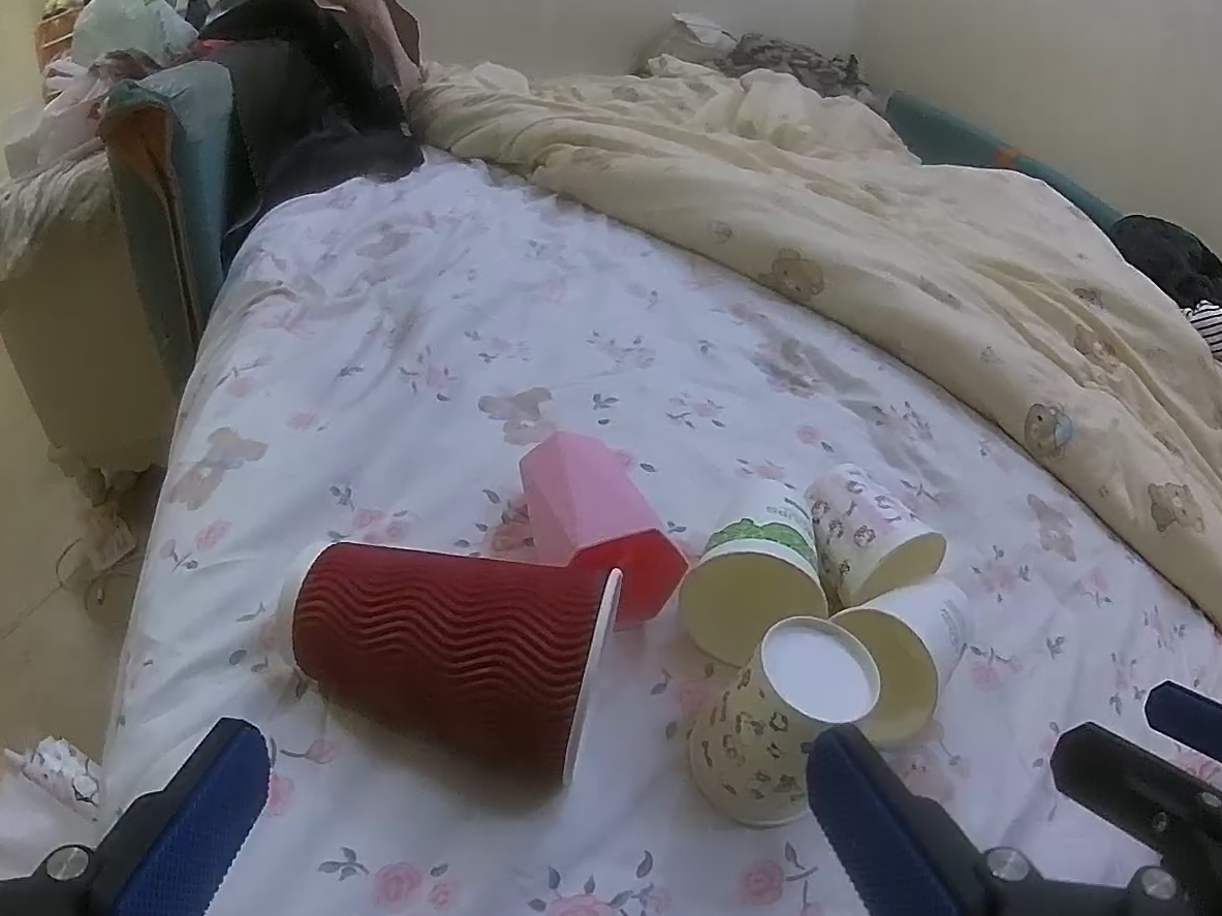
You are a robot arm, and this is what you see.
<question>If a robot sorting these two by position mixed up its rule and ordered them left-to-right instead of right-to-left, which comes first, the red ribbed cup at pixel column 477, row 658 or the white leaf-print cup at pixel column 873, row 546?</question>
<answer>The red ribbed cup.</answer>
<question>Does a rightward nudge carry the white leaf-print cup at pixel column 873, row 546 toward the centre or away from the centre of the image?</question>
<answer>Away from the centre.</answer>
